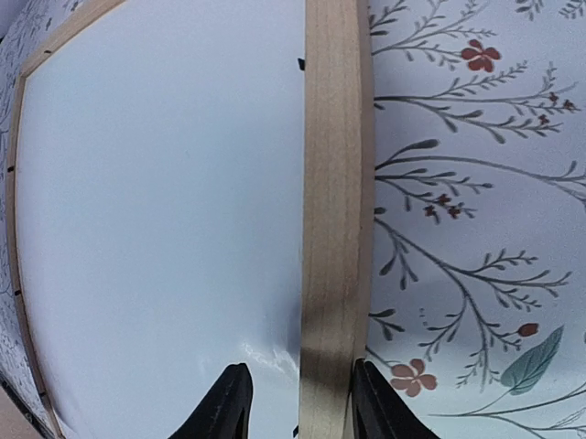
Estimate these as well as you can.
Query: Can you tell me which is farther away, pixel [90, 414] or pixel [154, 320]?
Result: Pixel [90, 414].
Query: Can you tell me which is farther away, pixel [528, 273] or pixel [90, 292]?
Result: Pixel [90, 292].
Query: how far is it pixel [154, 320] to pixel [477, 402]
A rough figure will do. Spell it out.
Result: One hundred fifty-five millimetres.
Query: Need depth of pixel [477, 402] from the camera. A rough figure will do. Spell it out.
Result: Ninety-six millimetres.
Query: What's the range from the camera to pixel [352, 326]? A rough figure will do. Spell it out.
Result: Ninety-five millimetres.
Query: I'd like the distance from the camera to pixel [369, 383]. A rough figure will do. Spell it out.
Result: Seventy-seven millimetres.
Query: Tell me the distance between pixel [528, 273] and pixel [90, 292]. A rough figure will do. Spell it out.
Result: Two hundred thirty-one millimetres.
